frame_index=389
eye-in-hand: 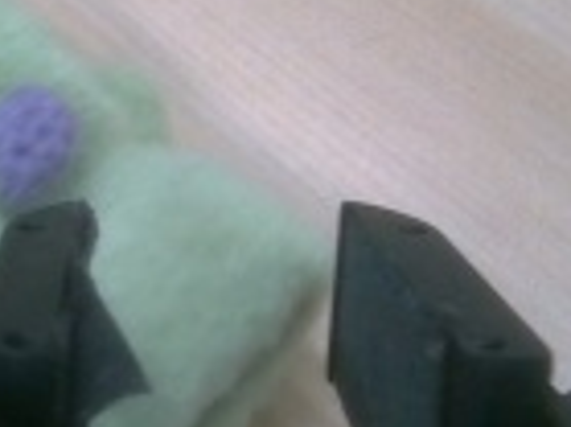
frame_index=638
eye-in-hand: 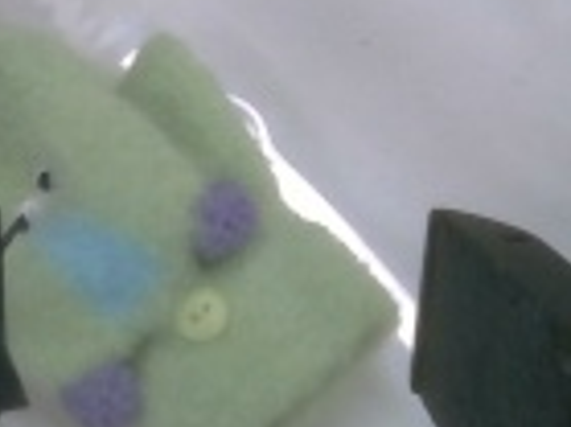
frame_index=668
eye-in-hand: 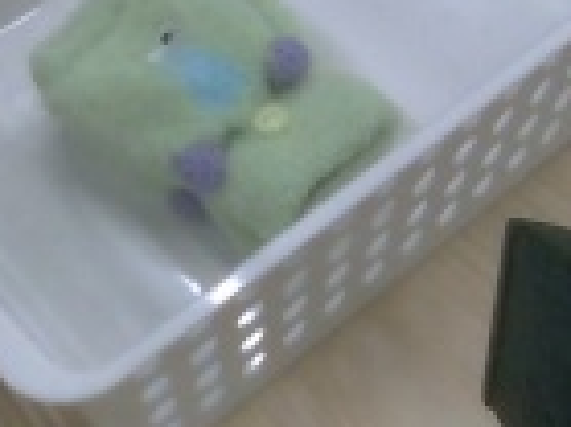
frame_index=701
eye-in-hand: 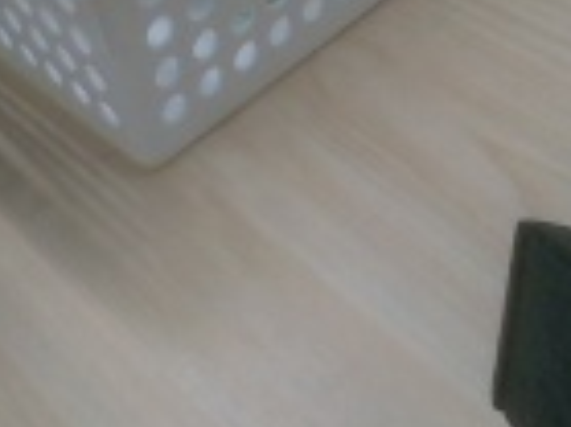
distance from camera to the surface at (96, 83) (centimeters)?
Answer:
26.2 cm
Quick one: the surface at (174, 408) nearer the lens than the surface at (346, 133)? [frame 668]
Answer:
Yes
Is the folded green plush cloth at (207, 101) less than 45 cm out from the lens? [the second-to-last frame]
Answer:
Yes
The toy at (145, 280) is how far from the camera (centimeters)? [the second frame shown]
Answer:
18.2 cm
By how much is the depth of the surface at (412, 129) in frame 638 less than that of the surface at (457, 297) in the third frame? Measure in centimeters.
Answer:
4.2 cm
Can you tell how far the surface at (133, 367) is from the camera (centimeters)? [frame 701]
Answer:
24.0 cm
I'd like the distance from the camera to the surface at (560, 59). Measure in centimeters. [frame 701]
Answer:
29.4 cm
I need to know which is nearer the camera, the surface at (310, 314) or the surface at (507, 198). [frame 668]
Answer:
The surface at (310, 314)
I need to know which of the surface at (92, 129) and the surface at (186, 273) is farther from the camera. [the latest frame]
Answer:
The surface at (92, 129)
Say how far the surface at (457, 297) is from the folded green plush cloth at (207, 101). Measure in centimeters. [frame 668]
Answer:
9.6 cm
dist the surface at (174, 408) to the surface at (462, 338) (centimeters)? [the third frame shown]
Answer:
9.5 cm
